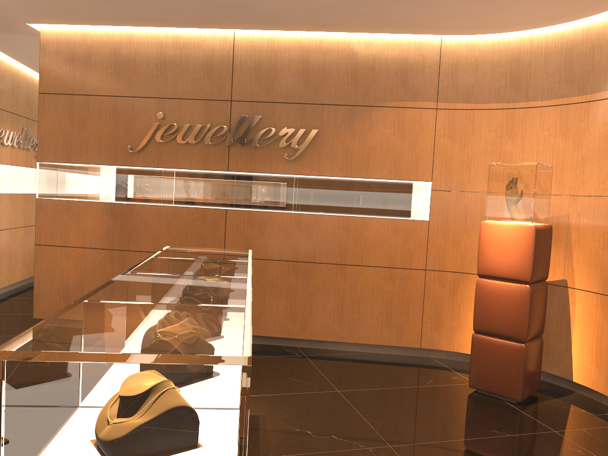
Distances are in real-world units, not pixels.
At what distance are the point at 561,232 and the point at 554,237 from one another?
83 millimetres

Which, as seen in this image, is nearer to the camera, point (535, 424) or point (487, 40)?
point (535, 424)

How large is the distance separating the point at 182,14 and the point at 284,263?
268 cm

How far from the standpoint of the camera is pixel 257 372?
481 cm

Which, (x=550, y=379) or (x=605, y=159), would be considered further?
(x=550, y=379)

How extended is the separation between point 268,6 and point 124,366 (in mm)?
4173

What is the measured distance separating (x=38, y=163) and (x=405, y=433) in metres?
4.72

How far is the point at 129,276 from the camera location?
234 cm

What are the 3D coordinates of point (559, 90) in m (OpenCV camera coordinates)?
(2.36, -1.27, 4.87)

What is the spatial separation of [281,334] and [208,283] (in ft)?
11.5

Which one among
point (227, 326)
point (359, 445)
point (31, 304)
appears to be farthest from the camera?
point (31, 304)

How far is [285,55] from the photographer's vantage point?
18.1 feet

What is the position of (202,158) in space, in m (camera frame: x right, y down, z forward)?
(-1.09, -0.75, 5.64)

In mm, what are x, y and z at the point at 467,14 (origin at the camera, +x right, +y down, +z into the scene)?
(1447, -1888, 4658)

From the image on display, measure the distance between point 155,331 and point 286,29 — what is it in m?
4.52

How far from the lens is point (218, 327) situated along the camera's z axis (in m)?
1.54

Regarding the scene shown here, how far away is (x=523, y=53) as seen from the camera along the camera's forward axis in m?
5.09

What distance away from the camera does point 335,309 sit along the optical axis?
560cm

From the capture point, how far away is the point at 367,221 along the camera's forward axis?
5518 millimetres

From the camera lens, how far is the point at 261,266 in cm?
564

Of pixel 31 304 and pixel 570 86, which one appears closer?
pixel 570 86

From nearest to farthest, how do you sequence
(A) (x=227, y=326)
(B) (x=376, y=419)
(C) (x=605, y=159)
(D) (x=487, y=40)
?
1. (A) (x=227, y=326)
2. (B) (x=376, y=419)
3. (C) (x=605, y=159)
4. (D) (x=487, y=40)

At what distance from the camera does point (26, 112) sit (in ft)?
26.3
